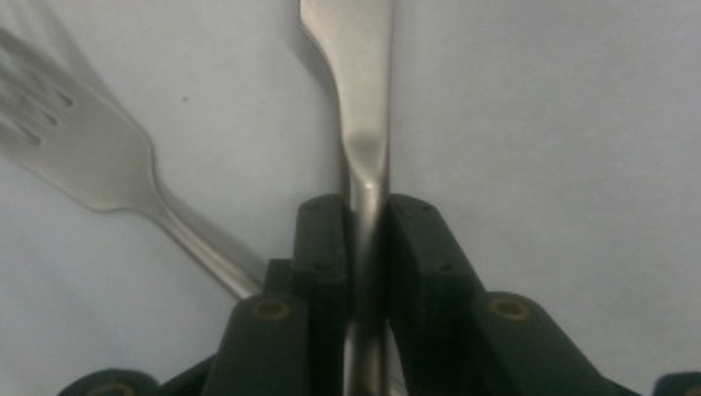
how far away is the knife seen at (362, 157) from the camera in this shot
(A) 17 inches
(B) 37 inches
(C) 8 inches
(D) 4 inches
D

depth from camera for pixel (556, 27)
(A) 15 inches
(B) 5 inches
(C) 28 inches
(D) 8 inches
B

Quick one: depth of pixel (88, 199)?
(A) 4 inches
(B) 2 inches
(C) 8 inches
A

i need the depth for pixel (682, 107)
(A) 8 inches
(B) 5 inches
B

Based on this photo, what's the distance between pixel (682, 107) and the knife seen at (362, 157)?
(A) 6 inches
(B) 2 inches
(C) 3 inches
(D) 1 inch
C

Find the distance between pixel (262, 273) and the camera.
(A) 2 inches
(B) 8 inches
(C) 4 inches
C

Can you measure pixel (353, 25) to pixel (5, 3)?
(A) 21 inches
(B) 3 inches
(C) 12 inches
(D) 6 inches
B

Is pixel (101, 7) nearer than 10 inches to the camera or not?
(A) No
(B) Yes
B

